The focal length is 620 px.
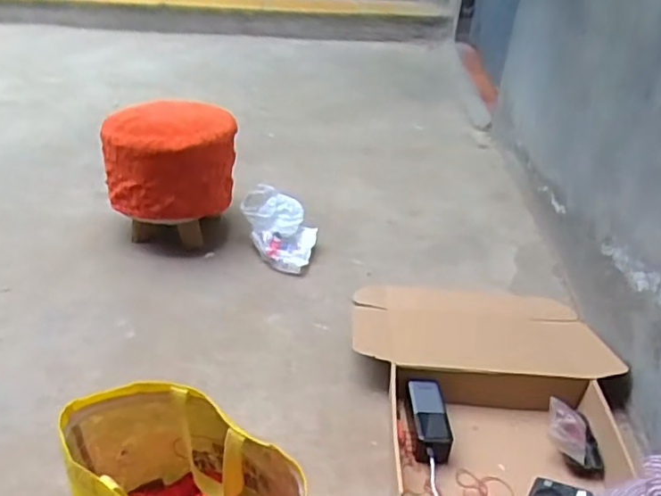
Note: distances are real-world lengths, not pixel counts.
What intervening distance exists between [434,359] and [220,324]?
428 mm

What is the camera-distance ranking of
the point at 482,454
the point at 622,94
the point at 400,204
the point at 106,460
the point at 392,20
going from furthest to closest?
the point at 392,20 > the point at 400,204 > the point at 622,94 > the point at 482,454 > the point at 106,460

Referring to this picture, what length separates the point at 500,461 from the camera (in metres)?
0.968

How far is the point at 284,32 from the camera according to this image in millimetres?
2801

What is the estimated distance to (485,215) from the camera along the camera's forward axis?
5.305 ft

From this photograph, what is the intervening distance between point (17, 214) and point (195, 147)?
55.4 centimetres

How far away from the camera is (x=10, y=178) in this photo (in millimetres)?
1640

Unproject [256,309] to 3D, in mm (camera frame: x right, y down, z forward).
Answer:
(-146, 120, 1220)

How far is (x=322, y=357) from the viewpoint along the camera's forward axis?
116.4 cm

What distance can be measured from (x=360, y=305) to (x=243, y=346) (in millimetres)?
262

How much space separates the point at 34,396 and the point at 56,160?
35.69 inches

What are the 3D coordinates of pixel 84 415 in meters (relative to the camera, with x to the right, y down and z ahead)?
(-0.292, 0.198, 0.721)

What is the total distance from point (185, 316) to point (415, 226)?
2.151 ft

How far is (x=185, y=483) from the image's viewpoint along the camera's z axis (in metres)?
0.773

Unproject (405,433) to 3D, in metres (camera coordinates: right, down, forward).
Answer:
(0.120, 0.299, 1.018)

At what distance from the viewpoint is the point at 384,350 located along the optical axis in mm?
1259

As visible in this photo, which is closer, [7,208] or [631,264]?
[631,264]

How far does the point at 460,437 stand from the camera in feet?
3.268

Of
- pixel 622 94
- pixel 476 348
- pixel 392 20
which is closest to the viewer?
pixel 622 94

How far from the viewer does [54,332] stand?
1174 millimetres

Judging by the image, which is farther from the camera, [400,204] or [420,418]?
[400,204]

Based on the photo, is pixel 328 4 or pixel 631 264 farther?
pixel 328 4

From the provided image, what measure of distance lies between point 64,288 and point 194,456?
23.92 inches
